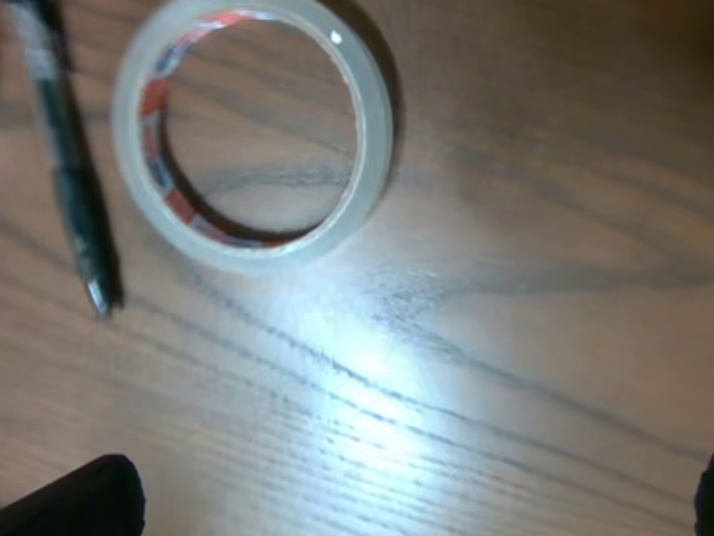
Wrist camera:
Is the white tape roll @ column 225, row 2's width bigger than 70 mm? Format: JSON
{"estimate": true}
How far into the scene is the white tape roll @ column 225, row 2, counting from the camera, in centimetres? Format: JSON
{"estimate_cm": 17.6}
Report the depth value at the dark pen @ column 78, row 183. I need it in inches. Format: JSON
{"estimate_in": 8.1}
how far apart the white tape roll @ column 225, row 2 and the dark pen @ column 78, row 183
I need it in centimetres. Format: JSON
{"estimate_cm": 8.6}
